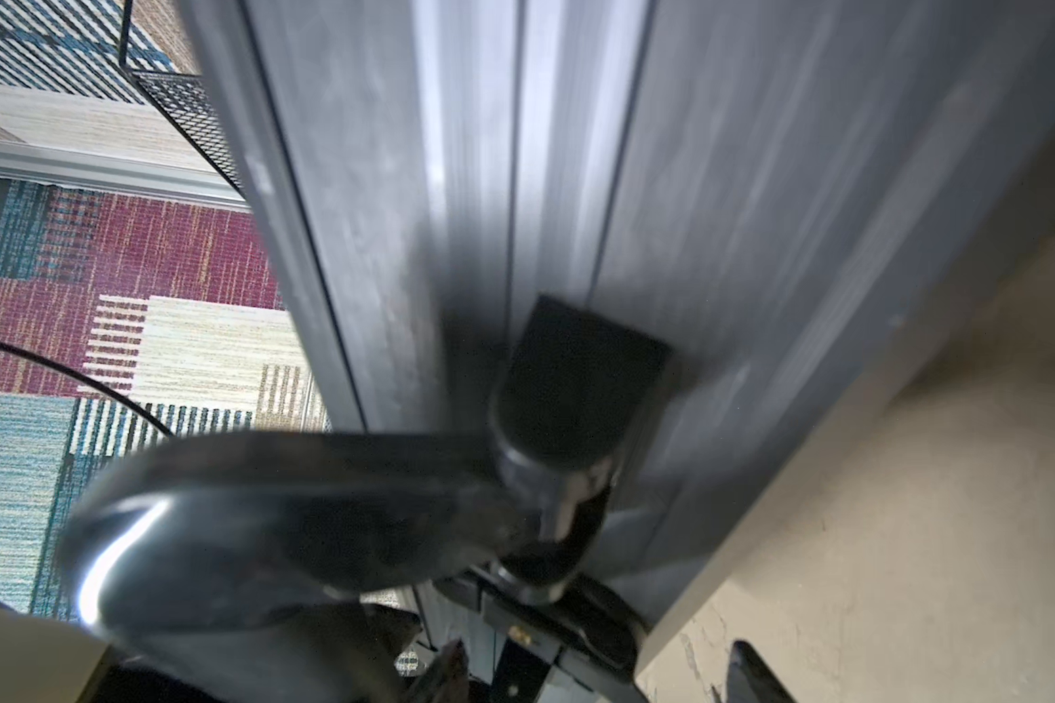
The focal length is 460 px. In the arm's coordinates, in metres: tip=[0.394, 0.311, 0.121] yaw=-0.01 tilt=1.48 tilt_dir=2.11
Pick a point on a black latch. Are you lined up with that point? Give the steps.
Black latch: pixel (565, 655)
Going straight down, the gripper lands at: (598, 656)
Gap right in the picture ≈ -0.006 m
Gap up in the picture ≈ 0.001 m
Picture right, in the arm's axes = (cos(yaw), sin(yaw)) = (cos(-0.01), sin(-0.01)) = (1.000, -0.010)
Picture up, in the arm's axes = (-sin(yaw), cos(yaw)) = (0.010, 1.000)
Move = gap right * picture right + gap up * picture up = -0.006 * (1.000, -0.010) + 0.001 * (0.010, 1.000) = (-0.006, 0.001) m
New position = tip + move = (0.394, 0.311) + (-0.006, 0.001) = (0.388, 0.312) m
Distance to move = sqrt((-0.006)^2 + 0.001^2) = 0.006 m
Lined up (within 0.02 m)? 0.006 < 0.02, so yes
